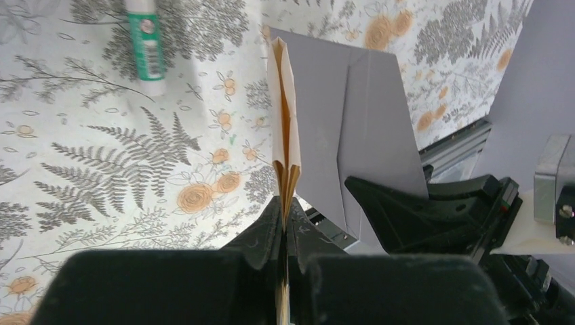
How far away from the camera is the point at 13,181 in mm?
228

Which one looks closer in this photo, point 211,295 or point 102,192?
point 211,295

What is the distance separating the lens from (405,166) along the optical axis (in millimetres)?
232

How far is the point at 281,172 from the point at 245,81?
19.9cm

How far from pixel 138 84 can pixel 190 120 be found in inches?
2.21

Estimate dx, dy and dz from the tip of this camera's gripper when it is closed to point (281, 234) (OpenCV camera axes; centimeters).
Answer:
(0.0, 0.4, -5.5)

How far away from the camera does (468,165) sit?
2.387 feet

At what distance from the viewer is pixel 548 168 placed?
0.151m

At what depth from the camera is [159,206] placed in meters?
0.310

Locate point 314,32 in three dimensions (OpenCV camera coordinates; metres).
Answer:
(0.027, -0.139, 0.304)

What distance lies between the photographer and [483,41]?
1.582 ft

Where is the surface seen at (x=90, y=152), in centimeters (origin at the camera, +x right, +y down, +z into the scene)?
(-16.9, -1.2, 24.6)

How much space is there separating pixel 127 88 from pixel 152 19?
0.059m

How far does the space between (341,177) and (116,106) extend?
0.211 meters

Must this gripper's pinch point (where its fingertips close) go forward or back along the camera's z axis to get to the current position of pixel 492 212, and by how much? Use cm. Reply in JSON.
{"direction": "forward", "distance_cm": 4.2}

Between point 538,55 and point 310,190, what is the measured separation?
555 mm

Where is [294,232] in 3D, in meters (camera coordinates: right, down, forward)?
(0.002, 0.022, 0.094)

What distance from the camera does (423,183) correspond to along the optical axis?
0.745ft

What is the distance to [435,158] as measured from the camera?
1.989ft

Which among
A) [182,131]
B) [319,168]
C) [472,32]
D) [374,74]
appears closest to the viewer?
[374,74]

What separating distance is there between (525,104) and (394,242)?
570 millimetres

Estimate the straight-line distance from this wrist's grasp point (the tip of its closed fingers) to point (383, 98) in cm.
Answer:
11.8

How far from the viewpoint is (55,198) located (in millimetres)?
250

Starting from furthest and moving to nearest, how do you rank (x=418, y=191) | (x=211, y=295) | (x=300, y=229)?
(x=418, y=191), (x=300, y=229), (x=211, y=295)

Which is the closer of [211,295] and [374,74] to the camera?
[211,295]

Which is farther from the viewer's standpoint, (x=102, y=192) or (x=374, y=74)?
(x=102, y=192)

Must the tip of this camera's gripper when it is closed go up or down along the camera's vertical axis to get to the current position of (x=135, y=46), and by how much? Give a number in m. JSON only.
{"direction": "up", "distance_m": 0.109}
